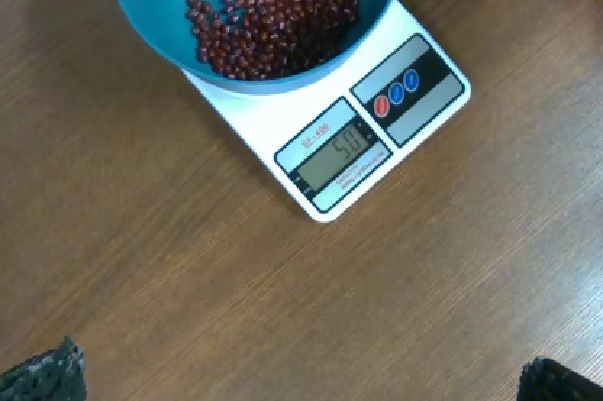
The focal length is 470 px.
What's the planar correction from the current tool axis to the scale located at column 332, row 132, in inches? Go 0.6 in to the right and 0.9 in down.
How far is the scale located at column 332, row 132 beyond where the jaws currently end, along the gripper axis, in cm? 25.6 cm forward.
